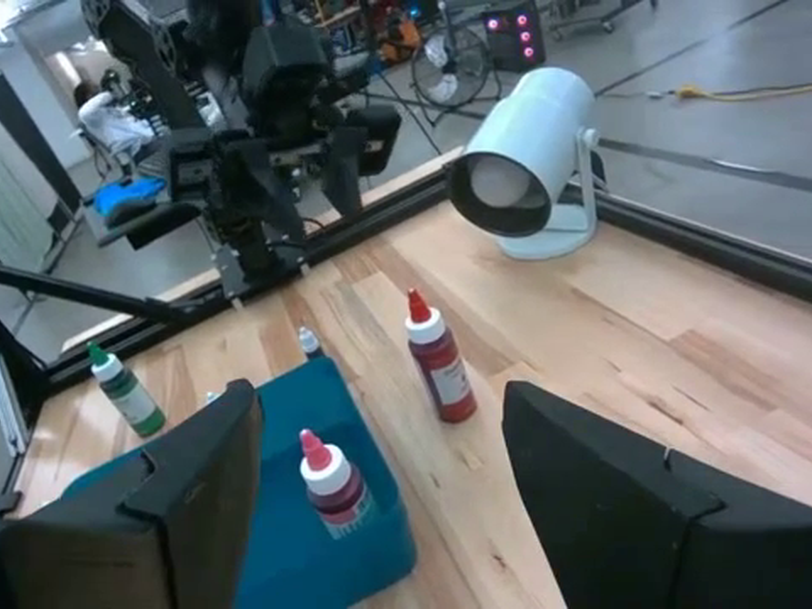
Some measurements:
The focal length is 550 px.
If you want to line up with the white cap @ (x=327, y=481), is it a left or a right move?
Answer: Measured against the claw, the white cap @ (x=327, y=481) lies left.
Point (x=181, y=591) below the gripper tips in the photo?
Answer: Yes.
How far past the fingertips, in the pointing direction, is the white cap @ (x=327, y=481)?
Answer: Measured along the approach axis, the fingertips are short of the white cap @ (x=327, y=481) by 16.6 cm.
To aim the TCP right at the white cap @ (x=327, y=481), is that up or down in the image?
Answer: Going by the hand-eye camera, the hand must shift toward the white cap @ (x=327, y=481) down.
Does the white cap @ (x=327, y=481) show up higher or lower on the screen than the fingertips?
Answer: In the picture, the white cap @ (x=327, y=481) appears lower than the fingertips.
